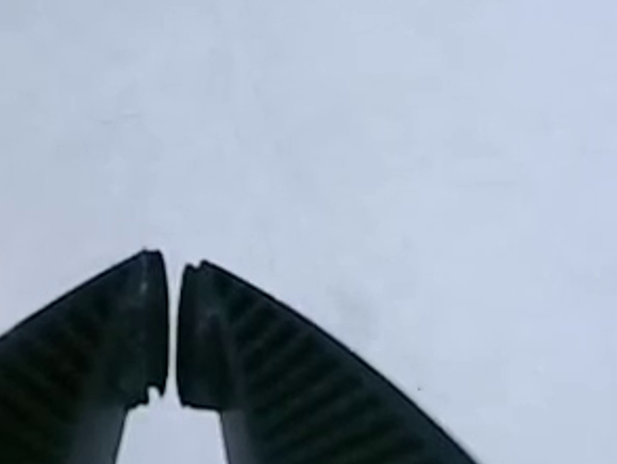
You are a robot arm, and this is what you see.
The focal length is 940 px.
- the point at 536,211/the point at 406,1 closer to camera: The point at 536,211.
- the point at 267,80 depth: 30 cm.
- closer one (the point at 481,324, the point at 351,38): The point at 481,324.
- camera-to-point at 487,420 distance: 24 cm.
- the point at 429,221 depth (from camera): 28 cm.
- est. distance the point at 429,221 to the point at 487,420: 6 cm.
